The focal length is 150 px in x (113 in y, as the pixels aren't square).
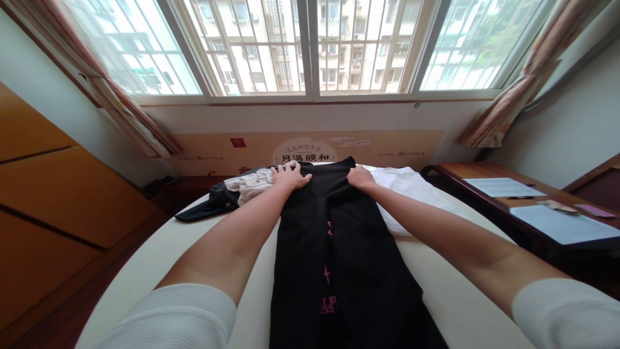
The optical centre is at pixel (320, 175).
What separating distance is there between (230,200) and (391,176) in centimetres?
52.7

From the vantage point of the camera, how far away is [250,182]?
0.437m

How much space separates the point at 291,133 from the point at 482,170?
1481 millimetres

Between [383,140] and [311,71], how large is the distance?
0.843 m

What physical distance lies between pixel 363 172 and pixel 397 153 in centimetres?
114.9

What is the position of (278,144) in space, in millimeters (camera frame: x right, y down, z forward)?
(-360, -351, 1321)

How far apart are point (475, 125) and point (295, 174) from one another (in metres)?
1.578

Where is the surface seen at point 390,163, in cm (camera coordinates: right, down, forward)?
(67.5, -14.5, 150.0)

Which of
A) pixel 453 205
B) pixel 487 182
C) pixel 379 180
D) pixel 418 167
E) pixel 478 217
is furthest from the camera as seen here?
pixel 418 167

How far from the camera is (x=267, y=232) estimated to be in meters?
0.247

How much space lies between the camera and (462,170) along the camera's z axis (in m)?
1.145

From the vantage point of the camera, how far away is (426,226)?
9.94 inches

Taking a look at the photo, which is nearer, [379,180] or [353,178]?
[353,178]

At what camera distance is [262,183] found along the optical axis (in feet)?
1.470

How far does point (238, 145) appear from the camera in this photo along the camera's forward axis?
4.336 ft

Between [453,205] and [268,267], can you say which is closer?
[268,267]

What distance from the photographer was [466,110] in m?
1.165

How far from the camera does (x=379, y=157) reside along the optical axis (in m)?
1.432

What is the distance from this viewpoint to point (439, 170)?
1.249 m

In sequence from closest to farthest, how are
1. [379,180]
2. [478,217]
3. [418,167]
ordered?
[478,217], [379,180], [418,167]

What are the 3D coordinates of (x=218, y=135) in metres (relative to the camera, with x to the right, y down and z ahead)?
(-0.823, -0.429, 1.248)

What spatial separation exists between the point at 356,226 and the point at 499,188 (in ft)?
3.675

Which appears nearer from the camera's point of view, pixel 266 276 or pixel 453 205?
pixel 266 276
